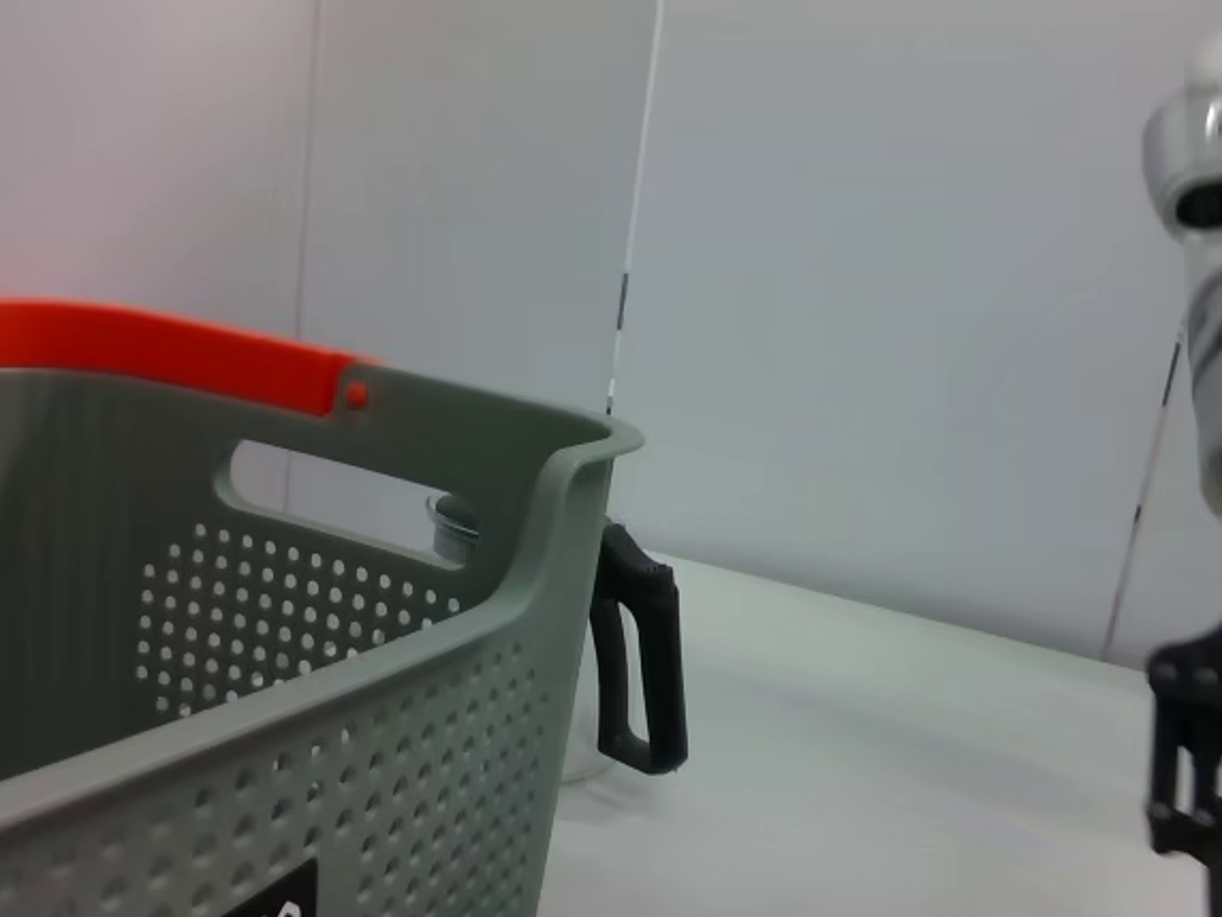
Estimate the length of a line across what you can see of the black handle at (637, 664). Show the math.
Real size ~ 10.4 cm
Edge pixels: (630, 536), (644, 773)
Size in pixels = sqrt((644 - 630)**2 + (773 - 536)**2) = 237 px
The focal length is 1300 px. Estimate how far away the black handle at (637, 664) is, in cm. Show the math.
Distance from the camera = focal length * real size / size in pixels = 1300 * 10.4 / 237 = 57.0 cm
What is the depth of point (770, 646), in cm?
82.3
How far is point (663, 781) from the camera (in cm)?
60.9
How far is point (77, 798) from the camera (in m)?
0.207
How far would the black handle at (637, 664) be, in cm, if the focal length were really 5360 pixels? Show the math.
Distance from the camera = focal length * real size / size in pixels = 5360 * 10.4 / 237 = 235.2 cm
